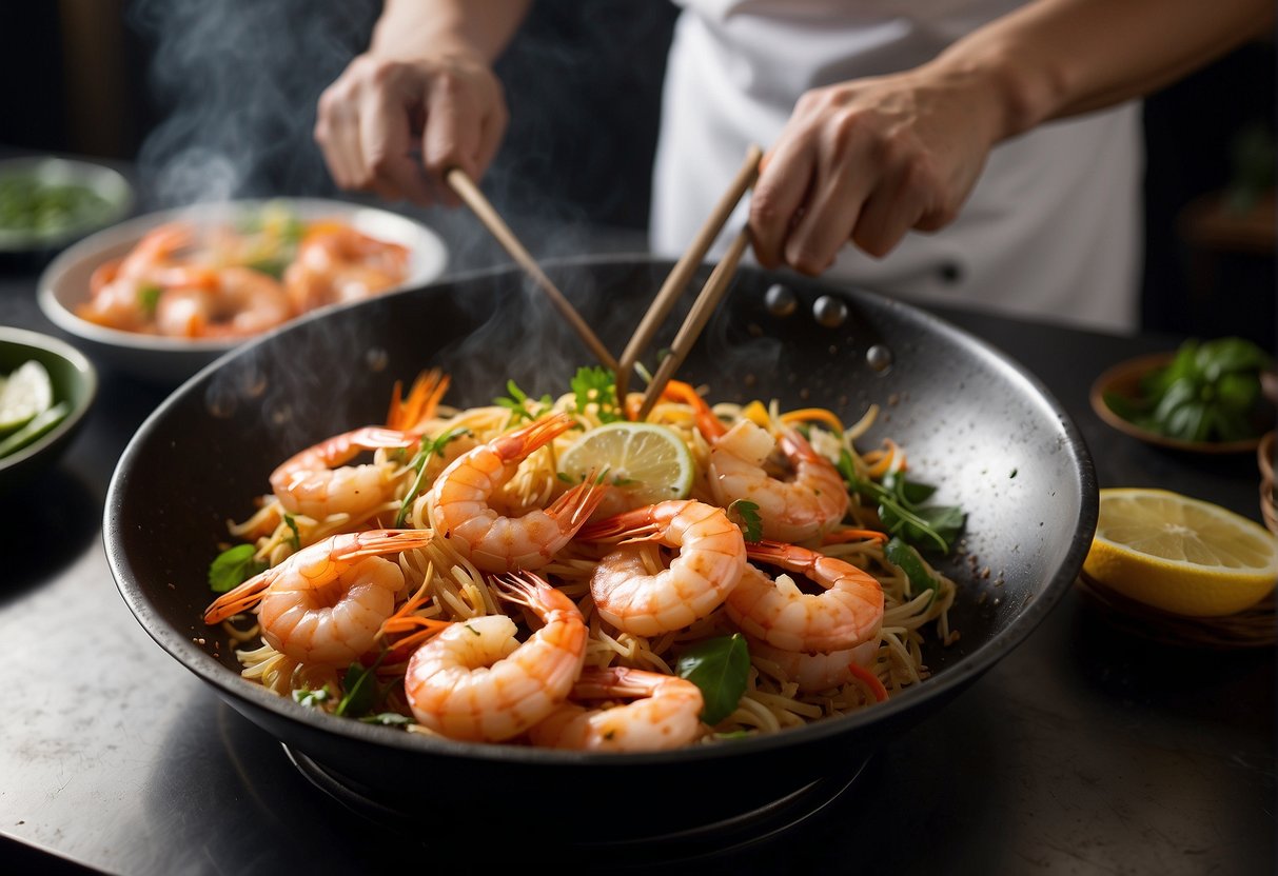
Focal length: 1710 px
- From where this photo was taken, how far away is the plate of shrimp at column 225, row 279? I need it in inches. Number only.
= 33.1
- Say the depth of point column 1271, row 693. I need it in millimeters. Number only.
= 565
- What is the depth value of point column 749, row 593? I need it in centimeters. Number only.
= 51.8
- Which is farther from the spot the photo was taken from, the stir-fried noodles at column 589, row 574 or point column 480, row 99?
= point column 480, row 99
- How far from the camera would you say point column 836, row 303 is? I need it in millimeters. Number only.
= 652
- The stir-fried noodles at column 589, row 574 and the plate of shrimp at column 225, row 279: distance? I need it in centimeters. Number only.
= 36.1
